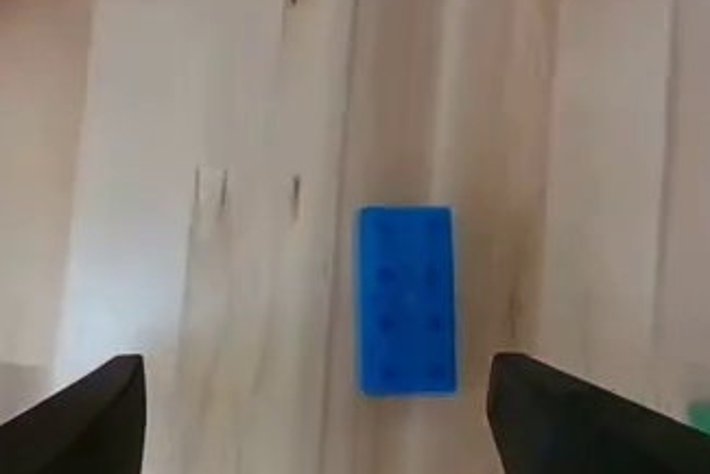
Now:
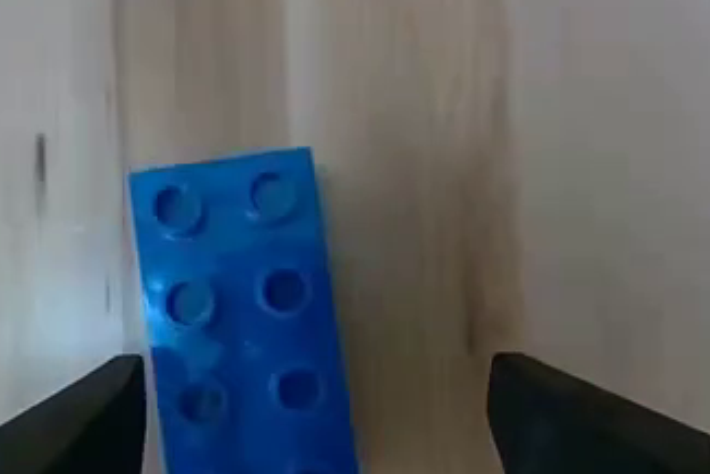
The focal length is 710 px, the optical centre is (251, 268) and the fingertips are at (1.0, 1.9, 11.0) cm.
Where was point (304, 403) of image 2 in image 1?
[437, 329]
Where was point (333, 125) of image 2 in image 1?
[454, 181]
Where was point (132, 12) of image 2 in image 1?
[352, 114]
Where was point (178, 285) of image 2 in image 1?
[384, 267]
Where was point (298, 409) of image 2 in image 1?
[433, 331]
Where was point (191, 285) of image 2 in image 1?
[390, 268]
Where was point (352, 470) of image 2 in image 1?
[453, 365]
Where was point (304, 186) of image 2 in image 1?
[446, 227]
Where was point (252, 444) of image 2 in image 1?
[408, 346]
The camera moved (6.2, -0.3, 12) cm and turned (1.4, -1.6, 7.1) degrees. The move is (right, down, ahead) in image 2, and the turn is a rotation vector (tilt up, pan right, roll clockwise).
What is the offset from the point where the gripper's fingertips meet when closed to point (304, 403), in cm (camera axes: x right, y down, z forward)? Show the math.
Same point in image 1: (437, 329)
Lens distortion: small
With the camera's turn undone = (437, 329) rotated by (-1.4, 1.6, -7.1) degrees = (466, 322)
Parallax in x = 466 - 304 = 162 px
Pixels from centre = 466 - 251 = 215 px
Depth = (focal length · move right - pixels from centre · move ahead) / parallax = (710 · 6.2 - 215 · 12) / 162 = (4402 - 2580) / 162 = 1822 / 162 = 11.2 cm
Right of the camera = (x - centre x) · depth / focal length = (304 - 251) · 11.2 / 710 = 0.8 cm
Down from the camera = (y - centre y) · depth / focal length = (403 - 268) · 11.2 / 710 = 2.1 cm
From the fingertips = (right, down, depth) - fingertips = (0.8, 2.1, 11.2) - (1.0, 1.9, 11.0) = (-0.2, 0.2, 0.2) cm
Between the fingers? yes
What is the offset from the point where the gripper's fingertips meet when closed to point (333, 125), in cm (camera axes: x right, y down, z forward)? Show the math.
Same point in image 1: (454, 181)
Lens distortion: small
With the camera's turn undone = (454, 181) rotated by (-1.4, 1.6, -7.1) degrees = (464, 172)
Parallax in x = 464 - 333 = 131 px
Pixels from centre = 464 - 251 = 213 px
Depth = (focal length · move right - pixels from centre · move ahead) / parallax = (710 · 6.2 - 213 · 12) / 131 = (4402 - 2556) / 131 = 1846 / 131 = 14.1 cm
Right of the camera = (x - centre x) · depth / focal length = (333 - 251) · 14.1 / 710 = 1.6 cm
Down from the camera = (y - centre y) · depth / focal length = (125 - 268) · 14.1 / 710 = -2.8 cm
From the fingertips = (right, down, depth) - fingertips = (1.6, -2.8, 14.1) - (1.0, 1.9, 11.0) = (0.6, -4.7, 3.1) cm
Between the fingers? no
